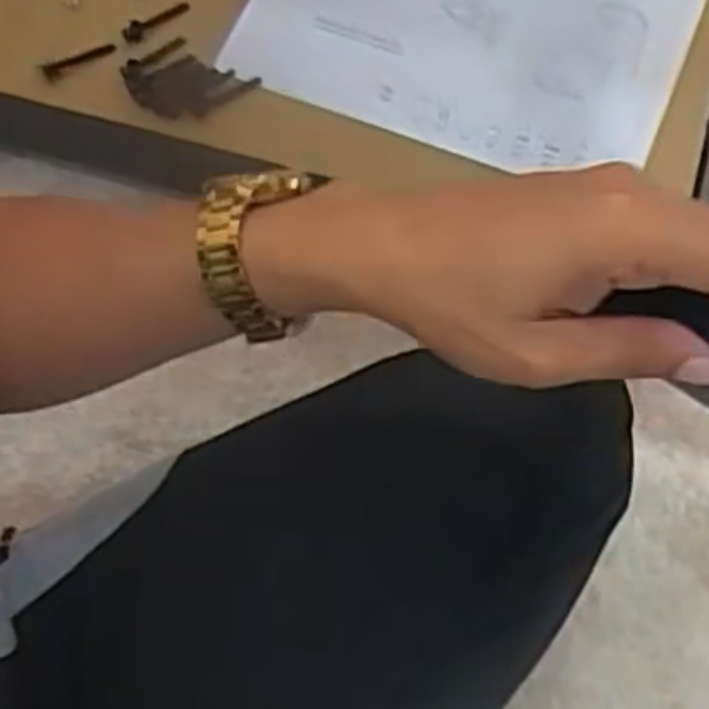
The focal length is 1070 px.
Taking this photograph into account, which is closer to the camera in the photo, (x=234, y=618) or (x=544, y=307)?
(x=544, y=307)

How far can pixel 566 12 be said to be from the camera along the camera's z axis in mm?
734

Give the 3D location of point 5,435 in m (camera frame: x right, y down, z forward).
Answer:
(-0.229, 0.053, 0.697)

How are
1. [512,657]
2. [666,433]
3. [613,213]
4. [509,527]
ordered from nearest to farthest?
[613,213], [509,527], [512,657], [666,433]

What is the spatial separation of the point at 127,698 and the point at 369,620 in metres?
0.120

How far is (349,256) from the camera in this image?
37.0 cm

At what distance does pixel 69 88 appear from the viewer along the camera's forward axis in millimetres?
725

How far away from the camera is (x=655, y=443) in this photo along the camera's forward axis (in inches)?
27.55

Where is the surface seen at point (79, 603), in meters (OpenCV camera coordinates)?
(-0.133, 0.121, 0.516)

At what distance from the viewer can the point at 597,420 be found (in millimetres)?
508

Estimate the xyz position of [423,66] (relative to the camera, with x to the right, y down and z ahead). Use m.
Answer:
(0.047, -0.197, 0.733)

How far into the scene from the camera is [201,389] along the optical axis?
2.341ft

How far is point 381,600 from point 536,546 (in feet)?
0.246

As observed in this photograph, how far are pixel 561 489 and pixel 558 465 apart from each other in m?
0.012

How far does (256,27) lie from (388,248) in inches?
17.01

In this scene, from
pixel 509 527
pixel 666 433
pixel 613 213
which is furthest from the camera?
pixel 666 433

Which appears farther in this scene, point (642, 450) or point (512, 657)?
point (642, 450)

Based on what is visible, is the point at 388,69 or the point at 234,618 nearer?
the point at 234,618

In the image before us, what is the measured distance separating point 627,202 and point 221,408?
0.426 m

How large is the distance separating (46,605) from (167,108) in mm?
350

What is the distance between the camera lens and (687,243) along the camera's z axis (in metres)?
0.326

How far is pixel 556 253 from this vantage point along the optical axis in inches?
13.27

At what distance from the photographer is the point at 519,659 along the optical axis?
1.791 ft
